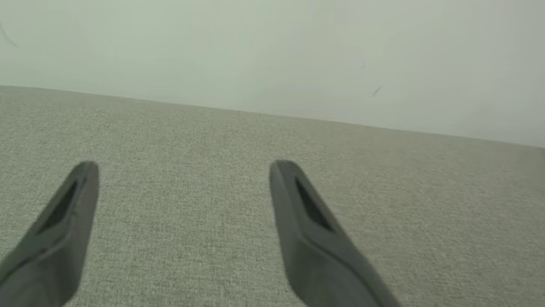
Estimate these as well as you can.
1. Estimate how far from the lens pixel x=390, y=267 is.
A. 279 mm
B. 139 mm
A.
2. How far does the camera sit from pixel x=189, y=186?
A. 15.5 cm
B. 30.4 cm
B.
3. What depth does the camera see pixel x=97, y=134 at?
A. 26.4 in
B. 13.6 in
B.
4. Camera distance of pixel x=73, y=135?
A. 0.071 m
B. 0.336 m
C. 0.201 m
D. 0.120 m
B.
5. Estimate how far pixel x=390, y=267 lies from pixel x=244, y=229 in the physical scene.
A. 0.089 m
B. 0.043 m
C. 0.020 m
A.
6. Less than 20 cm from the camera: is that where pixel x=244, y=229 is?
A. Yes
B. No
B.
